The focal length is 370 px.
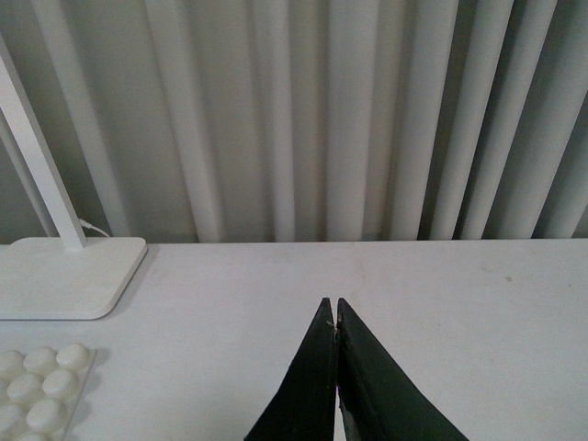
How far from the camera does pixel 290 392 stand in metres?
0.066

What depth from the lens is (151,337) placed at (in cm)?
41.3

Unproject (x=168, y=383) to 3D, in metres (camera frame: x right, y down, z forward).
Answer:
(-0.125, 0.158, 0.361)

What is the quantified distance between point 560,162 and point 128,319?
636mm

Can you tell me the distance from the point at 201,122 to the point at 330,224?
246mm

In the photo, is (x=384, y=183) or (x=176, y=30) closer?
(x=176, y=30)

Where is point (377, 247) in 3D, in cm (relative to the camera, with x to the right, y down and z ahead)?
(12.8, 3.5, 56.8)

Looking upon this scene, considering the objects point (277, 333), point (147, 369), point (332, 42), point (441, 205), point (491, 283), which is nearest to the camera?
point (147, 369)

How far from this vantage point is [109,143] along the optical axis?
0.546m

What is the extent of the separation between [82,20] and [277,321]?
449 millimetres

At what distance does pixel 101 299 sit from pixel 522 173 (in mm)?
604

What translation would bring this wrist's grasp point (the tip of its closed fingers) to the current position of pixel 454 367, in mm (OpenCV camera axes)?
(156, 123, 271)

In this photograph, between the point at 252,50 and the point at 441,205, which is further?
the point at 441,205

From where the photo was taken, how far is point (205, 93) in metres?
0.509

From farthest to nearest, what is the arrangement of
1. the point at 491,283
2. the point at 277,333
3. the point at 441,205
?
the point at 441,205 → the point at 491,283 → the point at 277,333

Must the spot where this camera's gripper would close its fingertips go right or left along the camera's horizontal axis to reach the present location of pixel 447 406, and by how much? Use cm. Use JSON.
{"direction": "right", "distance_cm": 13.4}

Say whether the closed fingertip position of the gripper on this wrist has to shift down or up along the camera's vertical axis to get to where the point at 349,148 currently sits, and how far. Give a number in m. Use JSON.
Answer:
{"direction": "up", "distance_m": 0.129}

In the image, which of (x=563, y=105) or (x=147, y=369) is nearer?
(x=147, y=369)

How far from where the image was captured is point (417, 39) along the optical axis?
0.449 metres

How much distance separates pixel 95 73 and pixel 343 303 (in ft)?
1.767

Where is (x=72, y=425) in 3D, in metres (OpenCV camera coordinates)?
(-0.198, 0.179, 0.323)

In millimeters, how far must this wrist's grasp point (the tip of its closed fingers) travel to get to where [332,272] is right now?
421

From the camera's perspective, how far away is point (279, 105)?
491 millimetres

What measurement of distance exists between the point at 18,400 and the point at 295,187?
40.7cm

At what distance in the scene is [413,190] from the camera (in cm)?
54.1

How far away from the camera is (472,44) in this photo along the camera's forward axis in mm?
449

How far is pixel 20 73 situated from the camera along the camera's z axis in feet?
1.607
